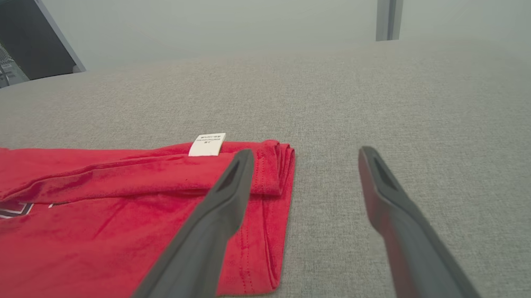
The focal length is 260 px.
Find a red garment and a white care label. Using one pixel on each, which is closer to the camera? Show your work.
Red garment: pixel (73, 252), depth ≈ 18.4 cm
White care label: pixel (205, 147), depth ≈ 23.0 cm
Compare the depths: 18.4 < 23.0
Answer: red garment
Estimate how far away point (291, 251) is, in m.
0.180
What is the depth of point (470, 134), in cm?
24.3
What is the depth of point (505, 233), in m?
0.172
